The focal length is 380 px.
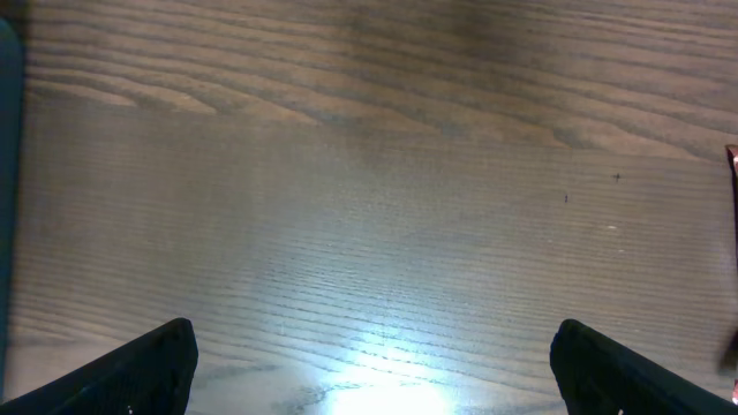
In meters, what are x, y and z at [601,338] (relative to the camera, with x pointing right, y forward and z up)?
(0.049, 0.079, -0.028)

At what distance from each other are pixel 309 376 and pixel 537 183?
8.53 inches

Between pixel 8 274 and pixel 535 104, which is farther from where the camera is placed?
pixel 8 274

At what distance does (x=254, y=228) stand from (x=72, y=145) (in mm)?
152

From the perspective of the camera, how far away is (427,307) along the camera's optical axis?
0.270 meters

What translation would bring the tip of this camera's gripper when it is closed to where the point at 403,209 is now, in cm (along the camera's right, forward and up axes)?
(2.3, 17.3, 3.3)

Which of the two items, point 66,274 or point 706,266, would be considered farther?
point 66,274

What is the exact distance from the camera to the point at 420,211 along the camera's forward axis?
0.268m

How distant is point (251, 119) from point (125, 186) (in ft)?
0.357

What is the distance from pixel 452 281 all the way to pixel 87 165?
0.284 meters

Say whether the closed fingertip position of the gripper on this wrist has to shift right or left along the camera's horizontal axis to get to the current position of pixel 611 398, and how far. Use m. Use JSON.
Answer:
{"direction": "right", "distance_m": 0.048}

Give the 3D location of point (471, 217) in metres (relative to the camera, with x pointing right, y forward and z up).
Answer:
(0.070, 0.266, -0.006)

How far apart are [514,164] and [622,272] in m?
0.108

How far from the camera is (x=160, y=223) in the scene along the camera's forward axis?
277 mm

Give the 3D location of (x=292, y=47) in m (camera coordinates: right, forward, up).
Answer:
(-0.057, 0.267, 0.115)

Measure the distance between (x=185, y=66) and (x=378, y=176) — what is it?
163mm

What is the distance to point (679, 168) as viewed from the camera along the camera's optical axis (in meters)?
0.258

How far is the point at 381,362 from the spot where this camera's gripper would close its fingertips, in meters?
0.196

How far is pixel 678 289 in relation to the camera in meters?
0.261

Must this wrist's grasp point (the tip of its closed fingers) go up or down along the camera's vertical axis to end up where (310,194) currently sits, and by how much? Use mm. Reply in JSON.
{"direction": "up", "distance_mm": 44}

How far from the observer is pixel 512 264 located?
266 mm

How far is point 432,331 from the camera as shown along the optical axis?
10.67 inches

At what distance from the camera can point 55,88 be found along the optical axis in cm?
27.7

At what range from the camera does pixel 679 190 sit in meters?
0.258

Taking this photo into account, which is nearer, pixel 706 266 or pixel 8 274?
pixel 706 266
